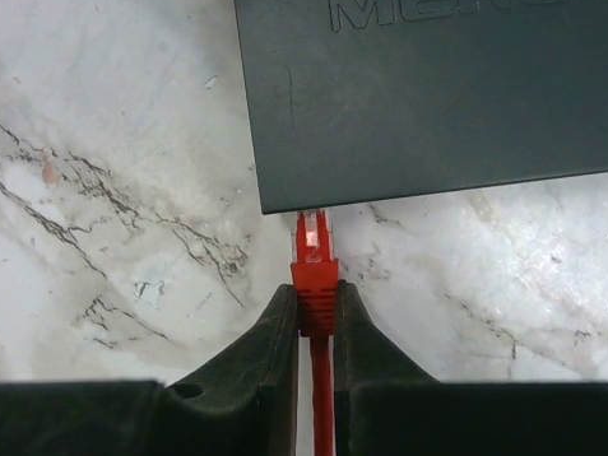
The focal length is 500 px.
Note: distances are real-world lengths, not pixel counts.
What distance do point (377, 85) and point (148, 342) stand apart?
0.11 m

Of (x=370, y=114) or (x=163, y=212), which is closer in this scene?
(x=370, y=114)

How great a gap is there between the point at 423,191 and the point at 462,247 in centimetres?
3.4

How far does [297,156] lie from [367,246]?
4.1 cm

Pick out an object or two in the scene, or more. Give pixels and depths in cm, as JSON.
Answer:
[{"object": "red plug", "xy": [312, 256], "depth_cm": 14.3}]

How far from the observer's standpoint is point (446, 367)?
15.6 cm

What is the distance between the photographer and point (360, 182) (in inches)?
5.10

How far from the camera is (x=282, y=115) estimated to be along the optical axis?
0.427ft

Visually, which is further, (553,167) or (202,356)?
(202,356)

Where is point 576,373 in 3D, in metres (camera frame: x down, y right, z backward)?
(0.046, 0.086, -0.151)

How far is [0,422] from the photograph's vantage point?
1.35 inches

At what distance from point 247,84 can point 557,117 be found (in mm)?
80

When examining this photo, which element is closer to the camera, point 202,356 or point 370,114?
point 370,114

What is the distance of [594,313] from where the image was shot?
14.9 centimetres

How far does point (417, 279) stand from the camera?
15.5cm

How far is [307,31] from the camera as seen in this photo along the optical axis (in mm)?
128

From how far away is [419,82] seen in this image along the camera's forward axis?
0.414 feet

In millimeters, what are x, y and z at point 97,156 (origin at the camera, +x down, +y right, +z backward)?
(-23, -65, -164)
